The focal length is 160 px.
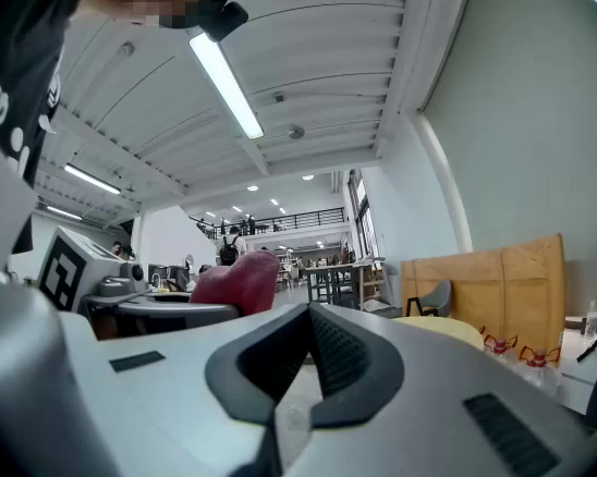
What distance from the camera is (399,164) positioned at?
186.3cm

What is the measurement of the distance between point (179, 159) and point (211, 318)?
318.5cm

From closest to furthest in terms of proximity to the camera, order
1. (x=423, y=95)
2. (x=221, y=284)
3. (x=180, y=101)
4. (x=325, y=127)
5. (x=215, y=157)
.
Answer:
(x=221, y=284) < (x=423, y=95) < (x=180, y=101) < (x=325, y=127) < (x=215, y=157)

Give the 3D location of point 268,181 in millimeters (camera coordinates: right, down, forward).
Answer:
(-549, -1024, 2814)

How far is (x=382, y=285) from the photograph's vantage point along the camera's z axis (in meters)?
2.633

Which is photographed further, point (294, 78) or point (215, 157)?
point (215, 157)

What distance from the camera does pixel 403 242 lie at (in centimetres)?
217.5

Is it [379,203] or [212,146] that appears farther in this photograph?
[379,203]

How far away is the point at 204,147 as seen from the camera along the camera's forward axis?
2098 mm

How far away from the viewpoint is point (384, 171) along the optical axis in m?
2.438

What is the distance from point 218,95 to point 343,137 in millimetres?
1847

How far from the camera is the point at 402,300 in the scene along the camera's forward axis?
2.112m

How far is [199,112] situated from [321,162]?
1943 millimetres

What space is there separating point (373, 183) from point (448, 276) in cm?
251.5

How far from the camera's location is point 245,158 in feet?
8.234

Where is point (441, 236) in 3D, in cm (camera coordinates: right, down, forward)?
(137.8, 1.5, 126.3)

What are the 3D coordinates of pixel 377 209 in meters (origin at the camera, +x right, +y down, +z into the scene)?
(1.656, -0.588, 3.165)

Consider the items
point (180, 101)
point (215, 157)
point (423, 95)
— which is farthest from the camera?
point (215, 157)

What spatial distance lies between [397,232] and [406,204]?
0.609m

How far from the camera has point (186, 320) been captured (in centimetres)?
9.8

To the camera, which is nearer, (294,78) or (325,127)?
(294,78)

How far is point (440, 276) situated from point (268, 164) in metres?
2.959

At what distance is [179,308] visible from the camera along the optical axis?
0.099 m
